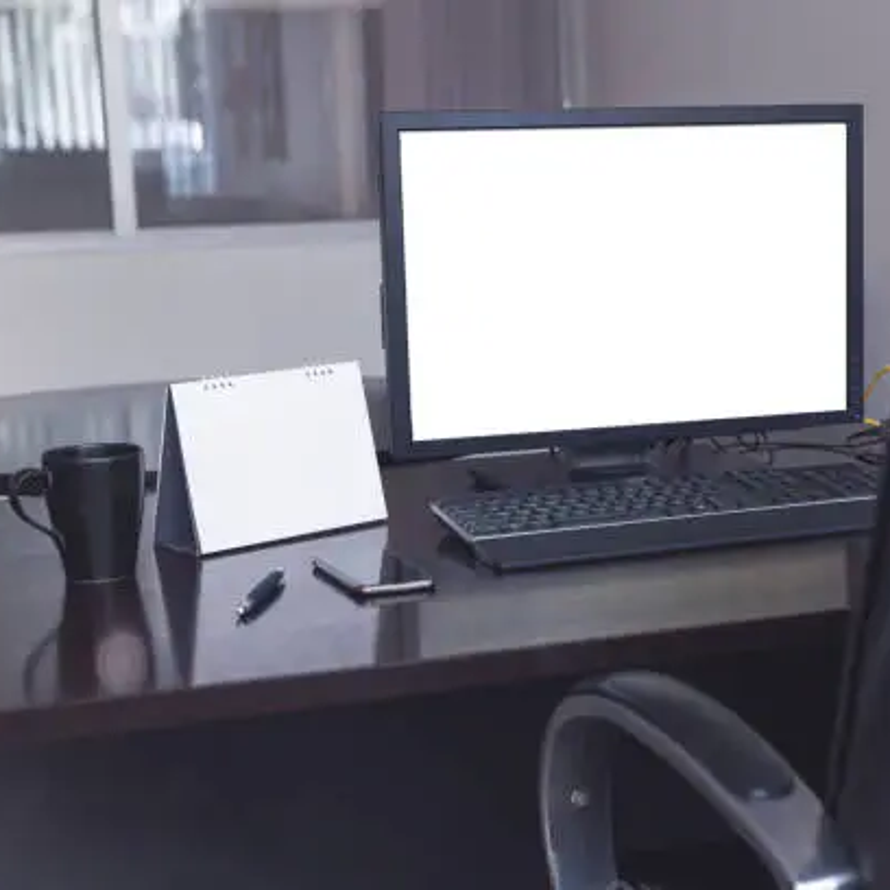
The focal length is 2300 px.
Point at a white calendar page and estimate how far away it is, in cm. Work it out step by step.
Location: (275, 456)
Opposite edges: (162, 470), (374, 446)
Apparent span = √((374 - 162)² + (470 - 446)²) = 213 px
Real span ≈ 20.3 cm
Depth = focal length × real span / apparent span = 2300 × 20.3 / 213 = 219.2 cm
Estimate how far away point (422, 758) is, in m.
2.328
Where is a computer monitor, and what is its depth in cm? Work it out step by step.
Location: (620, 275)
Opposite edges: (385, 293), (860, 258)
Apparent span = √((860 - 385)² + (293 - 258)²) = 476 px
Real span ≈ 48.8 cm
Depth = focal length × real span / apparent span = 2300 × 48.8 / 476 = 235.8 cm
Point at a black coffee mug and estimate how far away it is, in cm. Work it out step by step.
Location: (88, 507)
Opposite edges: (64, 448), (116, 579)
Apparent span = √((116 - 64)² + (579 - 448)²) = 141 px
Real span ≈ 12.4 cm
Depth = focal length × real span / apparent span = 2300 × 12.4 / 141 = 202.3 cm
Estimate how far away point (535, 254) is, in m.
2.328
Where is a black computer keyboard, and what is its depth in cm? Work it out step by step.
Location: (662, 515)
Opposite edges: (452, 528), (871, 494)
Apparent span = √((871 - 452)² + (528 - 494)²) = 420 px
Real span ≈ 39.3 cm
Depth = focal length × real span / apparent span = 2300 × 39.3 / 420 = 215.2 cm
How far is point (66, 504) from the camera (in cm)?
202.2
